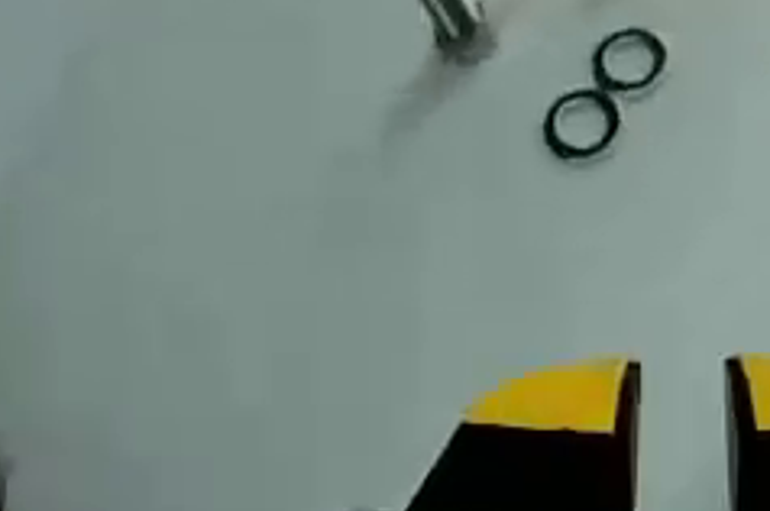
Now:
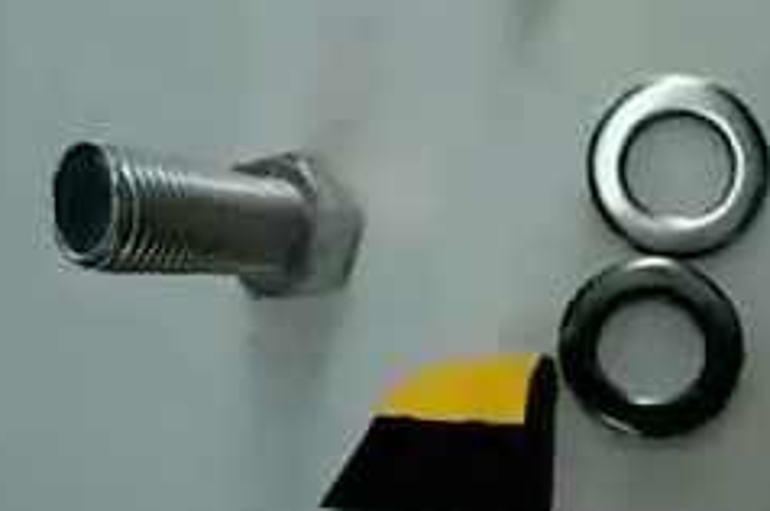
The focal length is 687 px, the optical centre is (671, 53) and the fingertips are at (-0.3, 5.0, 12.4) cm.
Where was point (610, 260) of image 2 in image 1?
[585, 83]
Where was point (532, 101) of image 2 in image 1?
[584, 21]
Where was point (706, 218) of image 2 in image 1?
[630, 77]
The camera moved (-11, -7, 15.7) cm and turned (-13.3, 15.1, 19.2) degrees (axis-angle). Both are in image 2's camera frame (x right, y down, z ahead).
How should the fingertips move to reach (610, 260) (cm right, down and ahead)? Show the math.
In image 1: (585, 83)
Lens distortion: small
With the camera's turn undone = (585, 83) rotated by (13.3, -15.1, -19.2) degrees = (379, -18)
Disparity in y = -18 - 260 = -278 px
Pixels from centre = -18 - 53 = -71 px
Depth = (focal length · move down - pixels from centre · move ahead) / disparity = (687 · (-7) - (-71) · 15.7) / (-278) = (-4809 - (-1114.7)) / (-278) = -3694.3 / (-278) = 13.3 cm
Right of the camera ≈ -1.2 cm
Down from the camera ≈ 4.2 cm
From the fingertips = (right, down, depth) - fingertips = (-1.2, 4.2, 13.3) - (-0.3, 5.0, 12.4) = (-0.9, -0.8, 0.9) cm
Between the fingers? maybe
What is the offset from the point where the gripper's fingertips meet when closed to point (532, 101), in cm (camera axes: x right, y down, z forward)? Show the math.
In image 1: (584, 21)
Lens distortion: small
With the camera's turn undone = (584, 21) rotated by (13.3, -15.1, -19.2) degrees = (350, -83)
Disparity in y = -83 - 101 = -184 px
Pixels from centre = -83 - 53 = -136 px
Depth = (focal length · move down - pixels from centre · move ahead) / disparity = (687 · (-7) - (-136) · 15.7) / (-184) = (-4809 - (-2135.2)) / (-184) = -2673.8 / (-184) = 14.5 cm
Right of the camera = (x - centre x) · depth / focal length = (532 - 671) · 14.5 / 687 = -2.9 cm
Down from the camera = (y - centre y) · depth / focal length = (101 - 53) · 14.5 / 687 = 1.0 cm
From the fingertips = (right, down, depth) - fingertips = (-2.9, 1.0, 14.5) - (-0.3, 5.0, 12.4) = (-2.6, -4.0, 2.1) cm
Between the fingers? no
